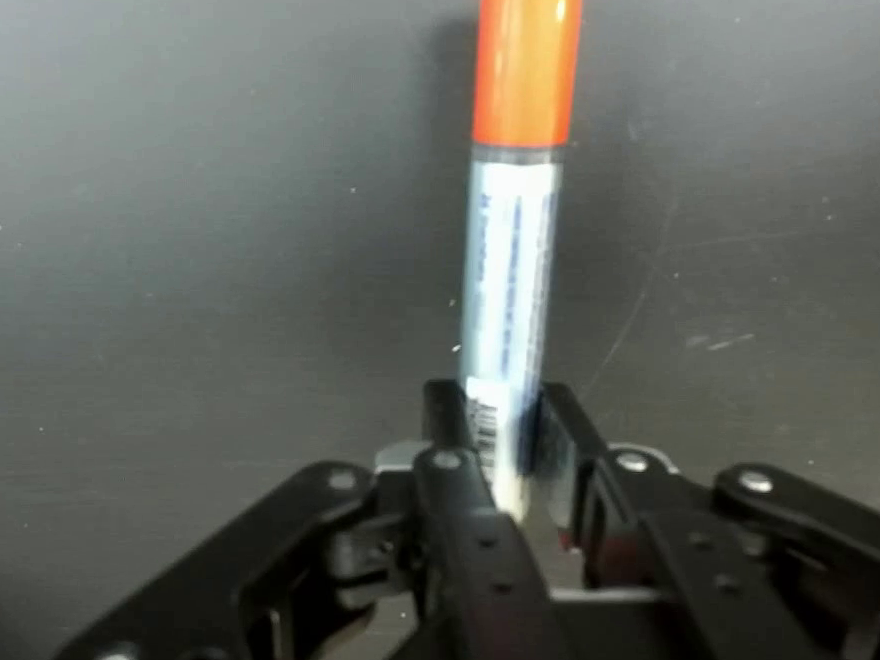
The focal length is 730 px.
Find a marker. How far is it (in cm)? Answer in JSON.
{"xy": [528, 33], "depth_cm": 13.3}
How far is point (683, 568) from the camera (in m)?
0.093
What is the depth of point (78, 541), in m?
0.230
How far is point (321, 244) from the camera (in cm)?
18.9
